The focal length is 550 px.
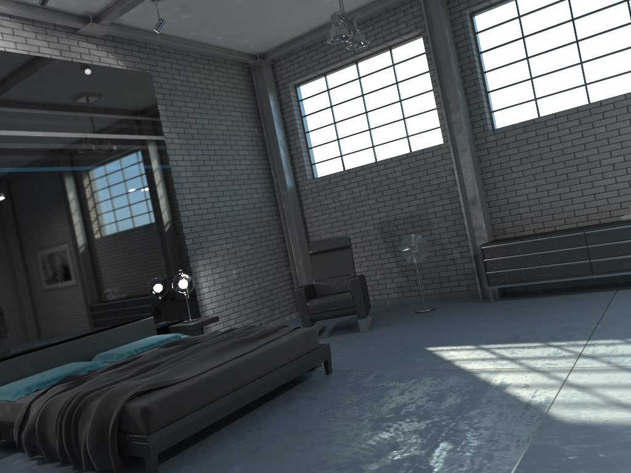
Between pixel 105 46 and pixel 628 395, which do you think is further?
pixel 105 46

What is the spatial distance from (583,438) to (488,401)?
29.6 inches

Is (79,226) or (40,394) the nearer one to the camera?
(40,394)

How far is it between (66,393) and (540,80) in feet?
19.4

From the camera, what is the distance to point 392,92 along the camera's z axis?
7.56m

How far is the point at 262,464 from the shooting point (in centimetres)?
307

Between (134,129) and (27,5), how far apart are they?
1.57 m

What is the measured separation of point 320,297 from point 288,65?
3876 millimetres

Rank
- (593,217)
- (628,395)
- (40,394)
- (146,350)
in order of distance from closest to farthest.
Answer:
(628,395) < (40,394) < (146,350) < (593,217)

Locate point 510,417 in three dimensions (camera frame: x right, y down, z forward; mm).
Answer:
(1075, 1000, 3011)

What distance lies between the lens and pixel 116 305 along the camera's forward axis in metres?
5.75

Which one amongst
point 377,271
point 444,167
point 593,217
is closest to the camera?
point 593,217

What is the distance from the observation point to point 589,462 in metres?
2.37

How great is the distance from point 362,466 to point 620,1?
18.8 ft

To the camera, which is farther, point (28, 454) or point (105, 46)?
point (105, 46)

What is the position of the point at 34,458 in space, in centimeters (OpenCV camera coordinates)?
(-205, 162, 399)

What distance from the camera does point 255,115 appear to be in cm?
833

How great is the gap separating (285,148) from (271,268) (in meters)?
1.83

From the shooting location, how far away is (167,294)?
6.30 m

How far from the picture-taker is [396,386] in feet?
13.0

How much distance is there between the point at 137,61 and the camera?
667 cm

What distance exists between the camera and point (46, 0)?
4854 millimetres

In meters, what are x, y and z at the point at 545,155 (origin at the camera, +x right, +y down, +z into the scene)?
(2.68, -0.94, 6.35)
